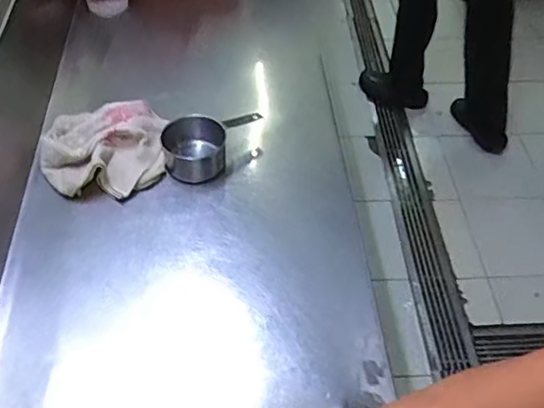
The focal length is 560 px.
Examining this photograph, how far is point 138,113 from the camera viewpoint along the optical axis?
0.738 meters

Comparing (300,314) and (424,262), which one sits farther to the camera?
(424,262)

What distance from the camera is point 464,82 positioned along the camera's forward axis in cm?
185.5

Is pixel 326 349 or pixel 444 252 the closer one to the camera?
pixel 326 349

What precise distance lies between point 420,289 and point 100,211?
1093 millimetres

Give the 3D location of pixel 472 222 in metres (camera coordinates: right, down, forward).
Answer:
(0.592, 0.056, 1.649)

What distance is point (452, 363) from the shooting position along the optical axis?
1444mm

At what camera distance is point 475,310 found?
1.523 meters

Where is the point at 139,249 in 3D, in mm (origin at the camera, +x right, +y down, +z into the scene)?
(-158, 55, 668)

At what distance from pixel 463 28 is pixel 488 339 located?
929mm

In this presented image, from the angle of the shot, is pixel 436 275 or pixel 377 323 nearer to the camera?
pixel 377 323

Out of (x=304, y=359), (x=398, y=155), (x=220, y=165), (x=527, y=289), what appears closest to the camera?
(x=304, y=359)

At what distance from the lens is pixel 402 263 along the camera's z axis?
1594 millimetres

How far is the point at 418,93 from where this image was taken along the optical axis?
1.866 m

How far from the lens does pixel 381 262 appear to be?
1.582m

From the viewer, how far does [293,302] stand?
62.9 centimetres

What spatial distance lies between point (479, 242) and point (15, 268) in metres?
1.321

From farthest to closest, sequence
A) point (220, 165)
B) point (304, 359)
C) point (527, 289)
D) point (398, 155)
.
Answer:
point (398, 155)
point (527, 289)
point (220, 165)
point (304, 359)

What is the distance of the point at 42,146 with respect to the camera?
28.40 inches

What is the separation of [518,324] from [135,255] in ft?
3.916

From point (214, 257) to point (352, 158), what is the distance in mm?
1113

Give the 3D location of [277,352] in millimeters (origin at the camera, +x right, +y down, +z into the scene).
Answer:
(6, 156, 588)

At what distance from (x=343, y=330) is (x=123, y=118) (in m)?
0.385
